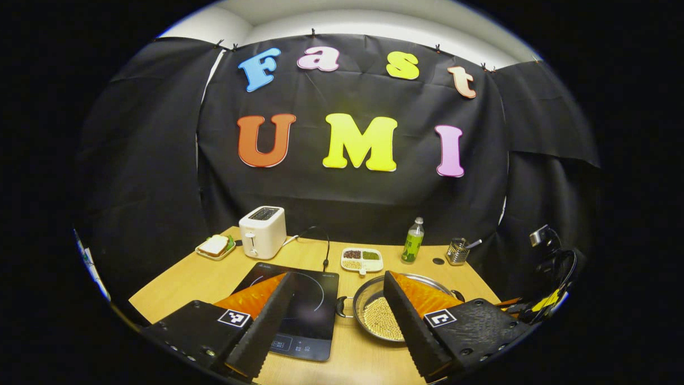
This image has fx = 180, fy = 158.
Estimate how far from the lens the white toaster located at x=261, y=231 is. Tell me briefly.
Answer: About 0.540 metres.
how far between the divided dish located at x=361, y=259 and the cooktop located at x=305, y=308
Tell me briefly.
Answer: roughly 0.332 metres
Which is the far one, the sandwich located at x=215, y=247 or the point at x=421, y=195? Tell me briefly.
Answer: That would be the point at x=421, y=195.
How far back from the lens is the point at x=468, y=210? Tell me briefly.
Answer: Maybe 0.778 metres.
quick check: the pot located at x=362, y=300 or the green bottle located at x=413, y=241 closer to cam? Tell me briefly.
Answer: The pot is closer to the camera.
